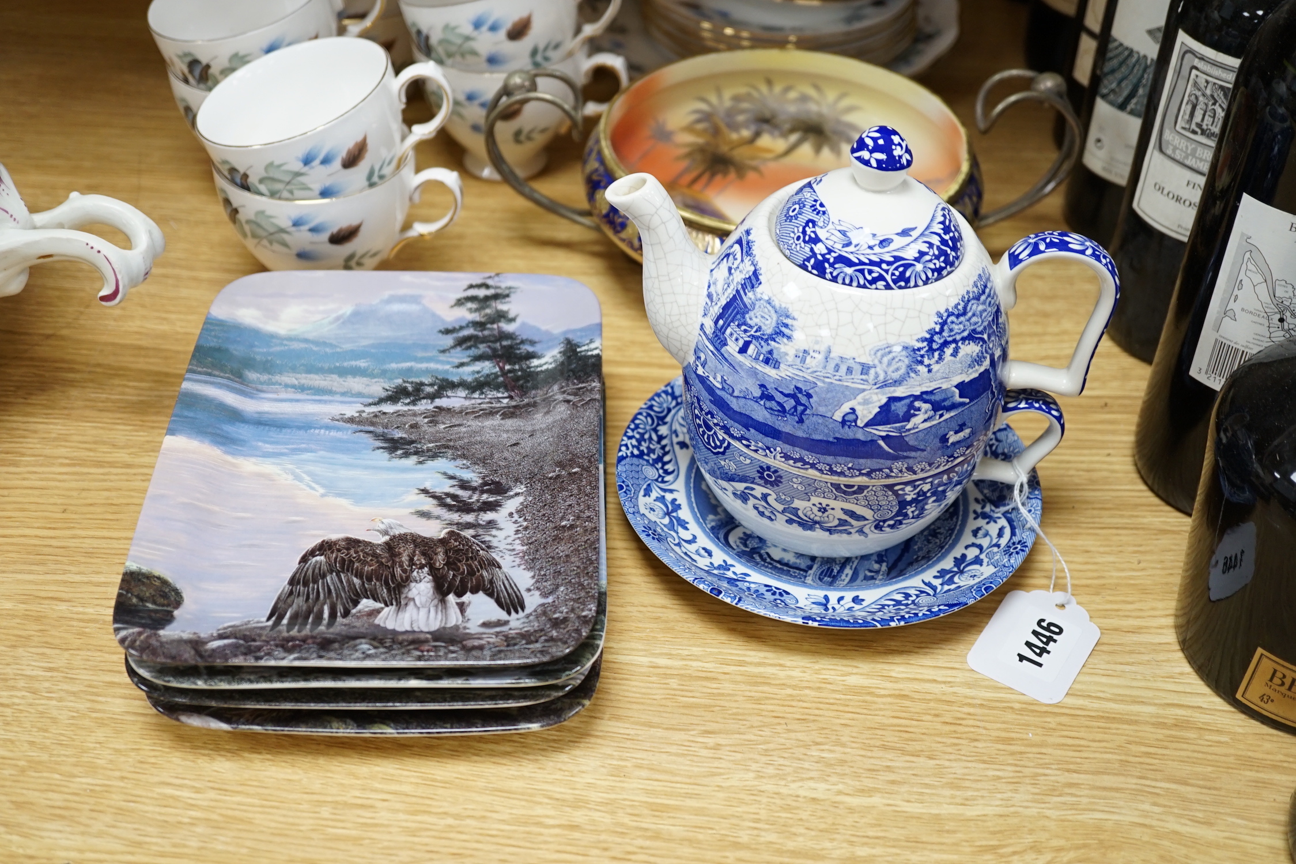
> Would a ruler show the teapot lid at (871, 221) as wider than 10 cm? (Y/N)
N
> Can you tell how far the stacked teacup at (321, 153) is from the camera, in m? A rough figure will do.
About 0.75 m
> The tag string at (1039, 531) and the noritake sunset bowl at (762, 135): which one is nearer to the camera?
The tag string
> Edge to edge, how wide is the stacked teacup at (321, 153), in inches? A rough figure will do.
About 4 in
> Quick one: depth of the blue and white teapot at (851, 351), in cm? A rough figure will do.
About 59 cm
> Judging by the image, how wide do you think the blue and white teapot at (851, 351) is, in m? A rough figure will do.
About 0.16 m
